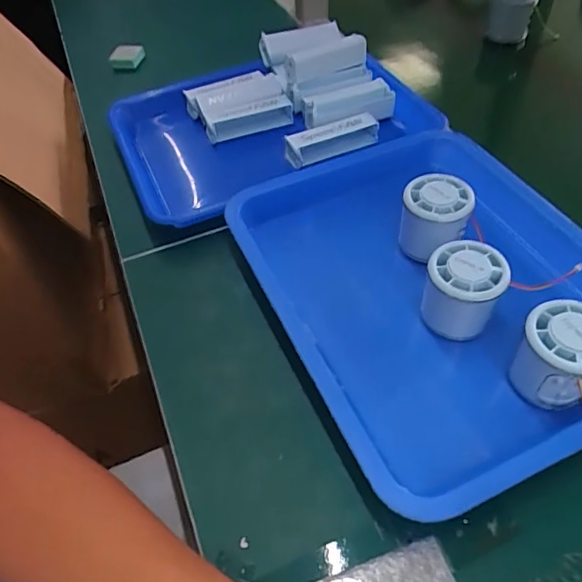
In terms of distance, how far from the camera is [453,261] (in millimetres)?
378

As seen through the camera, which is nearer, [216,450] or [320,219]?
[216,450]

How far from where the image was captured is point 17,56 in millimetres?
685

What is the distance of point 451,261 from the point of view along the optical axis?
0.378 meters

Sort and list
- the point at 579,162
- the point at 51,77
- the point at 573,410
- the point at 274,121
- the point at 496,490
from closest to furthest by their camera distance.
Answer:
the point at 496,490 < the point at 573,410 < the point at 274,121 < the point at 51,77 < the point at 579,162

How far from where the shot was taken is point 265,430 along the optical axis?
369 millimetres

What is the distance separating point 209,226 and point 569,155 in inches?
48.86

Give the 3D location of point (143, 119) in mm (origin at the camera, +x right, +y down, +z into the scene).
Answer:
(-204, -238, 716)

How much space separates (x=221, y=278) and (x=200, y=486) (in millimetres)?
192

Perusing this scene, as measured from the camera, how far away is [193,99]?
2.006ft

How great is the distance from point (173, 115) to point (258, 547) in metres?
0.544

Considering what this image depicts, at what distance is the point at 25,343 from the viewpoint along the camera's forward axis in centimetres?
62.7

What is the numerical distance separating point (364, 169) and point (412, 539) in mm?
346

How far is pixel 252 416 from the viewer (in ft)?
1.238

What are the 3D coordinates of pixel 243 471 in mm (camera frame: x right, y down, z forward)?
(-32, 123, 352)

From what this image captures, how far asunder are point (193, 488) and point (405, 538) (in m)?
0.141

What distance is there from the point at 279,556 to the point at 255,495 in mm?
40

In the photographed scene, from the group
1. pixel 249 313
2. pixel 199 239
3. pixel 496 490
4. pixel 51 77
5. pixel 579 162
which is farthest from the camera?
pixel 579 162

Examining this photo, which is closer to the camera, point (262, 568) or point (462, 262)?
point (262, 568)

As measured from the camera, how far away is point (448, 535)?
321 millimetres

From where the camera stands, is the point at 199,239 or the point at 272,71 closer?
the point at 199,239

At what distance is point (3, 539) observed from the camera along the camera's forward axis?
291 millimetres

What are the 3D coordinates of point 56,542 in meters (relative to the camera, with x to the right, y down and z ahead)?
(-0.131, 0.141, 0.289)
